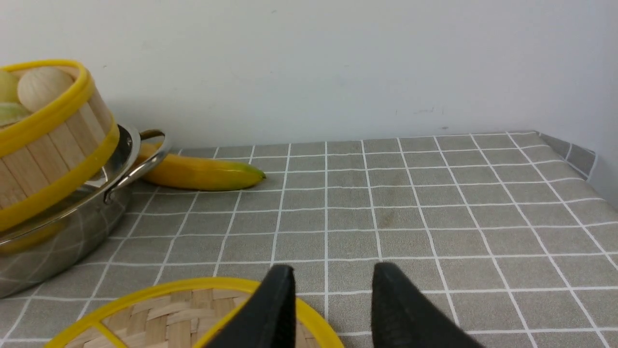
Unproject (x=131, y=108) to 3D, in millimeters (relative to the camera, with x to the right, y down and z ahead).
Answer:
(-241, -96, 569)

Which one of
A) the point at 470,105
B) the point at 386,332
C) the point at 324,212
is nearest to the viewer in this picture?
the point at 386,332

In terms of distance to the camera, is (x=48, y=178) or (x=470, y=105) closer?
(x=48, y=178)

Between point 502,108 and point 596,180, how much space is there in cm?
18.2

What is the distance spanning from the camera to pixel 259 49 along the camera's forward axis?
1.718 feet

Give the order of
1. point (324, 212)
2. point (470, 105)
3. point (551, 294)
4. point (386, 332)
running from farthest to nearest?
point (470, 105) → point (324, 212) → point (551, 294) → point (386, 332)

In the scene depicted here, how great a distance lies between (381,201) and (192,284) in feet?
0.682

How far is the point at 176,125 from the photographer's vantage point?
581 millimetres

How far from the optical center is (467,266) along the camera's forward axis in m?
0.365

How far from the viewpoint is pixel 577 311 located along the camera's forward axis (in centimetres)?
31.8

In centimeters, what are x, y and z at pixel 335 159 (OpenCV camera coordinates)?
(2.1, -2.8, 54.1)

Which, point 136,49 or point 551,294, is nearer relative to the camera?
point 551,294

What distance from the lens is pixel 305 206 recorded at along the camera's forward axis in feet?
1.489

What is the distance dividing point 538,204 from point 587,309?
0.141 m

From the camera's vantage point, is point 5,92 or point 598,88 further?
point 598,88

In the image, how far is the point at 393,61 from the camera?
53.0cm

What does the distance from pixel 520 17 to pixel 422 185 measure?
0.739ft

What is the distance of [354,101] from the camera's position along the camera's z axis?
56.1cm

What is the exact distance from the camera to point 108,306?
0.325 m

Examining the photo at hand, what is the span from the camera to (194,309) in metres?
0.307

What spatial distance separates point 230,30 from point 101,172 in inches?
8.55

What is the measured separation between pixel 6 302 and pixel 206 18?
0.345 m

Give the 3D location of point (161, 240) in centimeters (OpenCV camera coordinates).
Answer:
(-14.8, 5.6, 41.5)
